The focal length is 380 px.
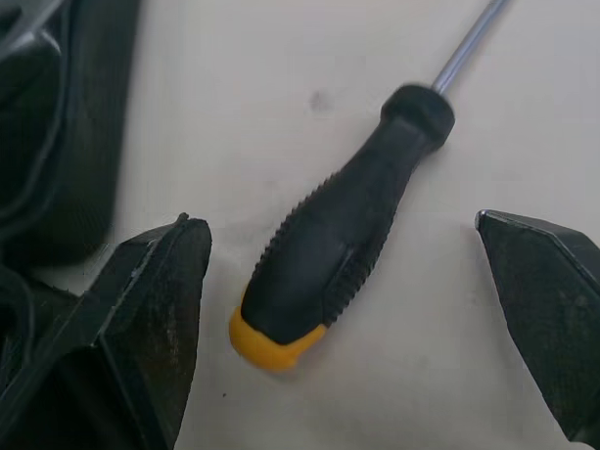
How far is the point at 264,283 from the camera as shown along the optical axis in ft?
0.307

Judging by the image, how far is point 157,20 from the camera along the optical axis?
19.4 centimetres

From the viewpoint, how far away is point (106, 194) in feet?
0.440

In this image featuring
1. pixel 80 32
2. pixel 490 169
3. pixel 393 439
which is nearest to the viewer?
pixel 393 439

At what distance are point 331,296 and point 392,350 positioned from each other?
24 millimetres

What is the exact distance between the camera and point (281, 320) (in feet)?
0.296

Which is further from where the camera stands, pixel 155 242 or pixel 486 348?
pixel 486 348

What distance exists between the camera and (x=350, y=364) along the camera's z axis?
0.334 feet

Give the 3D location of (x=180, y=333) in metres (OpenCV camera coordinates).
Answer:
(-0.022, 0.020, 0.072)

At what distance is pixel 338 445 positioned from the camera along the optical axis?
3.74 inches

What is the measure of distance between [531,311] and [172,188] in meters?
0.118

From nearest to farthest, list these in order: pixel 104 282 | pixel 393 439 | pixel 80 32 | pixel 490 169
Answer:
pixel 104 282
pixel 393 439
pixel 490 169
pixel 80 32

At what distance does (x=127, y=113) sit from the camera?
0.536 ft

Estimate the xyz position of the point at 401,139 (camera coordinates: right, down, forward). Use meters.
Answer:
(0.028, -0.024, 0.106)

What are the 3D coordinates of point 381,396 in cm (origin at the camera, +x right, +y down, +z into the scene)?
(2.1, 4.4, 9.8)

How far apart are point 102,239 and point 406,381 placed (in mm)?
105

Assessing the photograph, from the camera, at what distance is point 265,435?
0.097 metres

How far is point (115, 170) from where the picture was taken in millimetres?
143

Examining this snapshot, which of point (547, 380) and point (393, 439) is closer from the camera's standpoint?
point (547, 380)

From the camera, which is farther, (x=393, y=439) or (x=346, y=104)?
(x=346, y=104)

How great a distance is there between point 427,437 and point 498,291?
4.0cm

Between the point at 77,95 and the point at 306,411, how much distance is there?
0.430ft
